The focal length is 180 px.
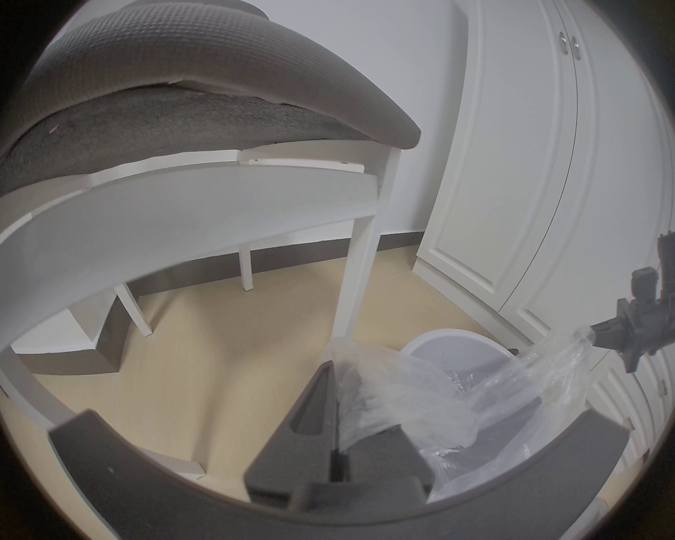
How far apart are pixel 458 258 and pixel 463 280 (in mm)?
84

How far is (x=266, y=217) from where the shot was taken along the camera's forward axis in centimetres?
9.0

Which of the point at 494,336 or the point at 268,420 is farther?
the point at 494,336

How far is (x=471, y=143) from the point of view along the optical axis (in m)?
0.444

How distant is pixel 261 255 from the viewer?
0.598m

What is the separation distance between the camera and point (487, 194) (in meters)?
0.453

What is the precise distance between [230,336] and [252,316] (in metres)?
0.084

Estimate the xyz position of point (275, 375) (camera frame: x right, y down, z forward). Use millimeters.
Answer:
(-132, 223, 340)

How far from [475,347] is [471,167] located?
1.932ft

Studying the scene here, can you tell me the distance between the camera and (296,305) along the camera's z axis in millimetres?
527

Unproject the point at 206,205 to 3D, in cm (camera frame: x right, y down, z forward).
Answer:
(-5.4, -2.7, 6.2)

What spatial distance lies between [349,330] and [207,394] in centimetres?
31.8

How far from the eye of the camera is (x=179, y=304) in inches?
16.97

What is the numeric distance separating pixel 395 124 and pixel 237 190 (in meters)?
0.104

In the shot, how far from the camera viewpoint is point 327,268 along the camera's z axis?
0.727 metres

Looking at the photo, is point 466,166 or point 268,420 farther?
point 466,166

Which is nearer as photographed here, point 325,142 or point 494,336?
point 325,142

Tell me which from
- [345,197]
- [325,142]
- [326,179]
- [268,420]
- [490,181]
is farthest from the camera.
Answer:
[490,181]

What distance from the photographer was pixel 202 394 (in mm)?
265

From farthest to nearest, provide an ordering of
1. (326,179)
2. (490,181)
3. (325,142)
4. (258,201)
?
(490,181) > (325,142) > (326,179) > (258,201)

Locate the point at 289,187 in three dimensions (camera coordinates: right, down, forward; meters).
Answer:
(-0.026, -0.045, 0.092)

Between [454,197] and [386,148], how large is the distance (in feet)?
1.895

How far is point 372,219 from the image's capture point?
0.593 feet
